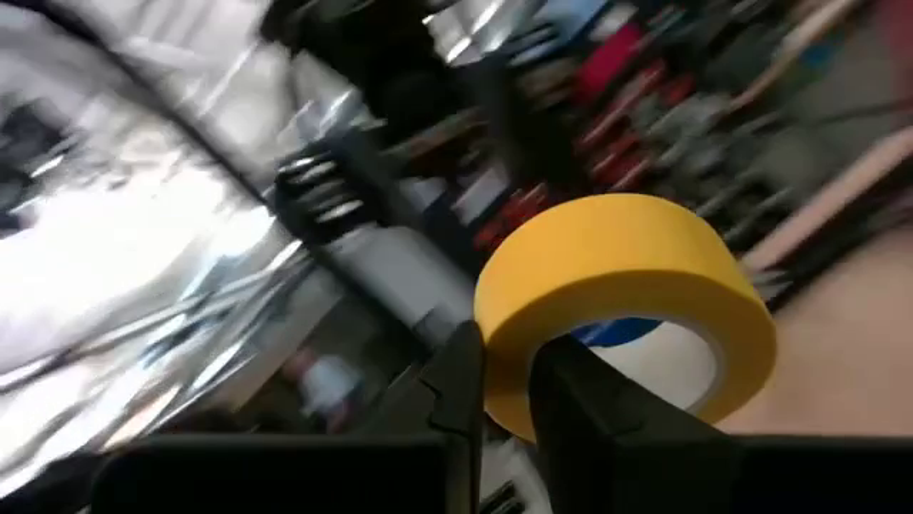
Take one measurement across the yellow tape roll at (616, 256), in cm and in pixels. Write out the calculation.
True span ≈ 5.2 cm
Edges: (481, 326), (757, 298)
Apparent span = √((757 − 481)² + (326 − 298)²) = 277 px
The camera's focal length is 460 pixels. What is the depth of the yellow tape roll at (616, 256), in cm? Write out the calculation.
Depth = focal length × true span / apparent span = 460 × 5.2 / 277 = 8.6 cm
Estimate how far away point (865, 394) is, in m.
0.437
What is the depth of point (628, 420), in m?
0.061
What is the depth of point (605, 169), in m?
2.225
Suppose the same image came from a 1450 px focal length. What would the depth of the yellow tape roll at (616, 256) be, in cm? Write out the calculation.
Depth = focal length × true span / apparent span = 1450 × 5.2 / 277 = 27.2 cm
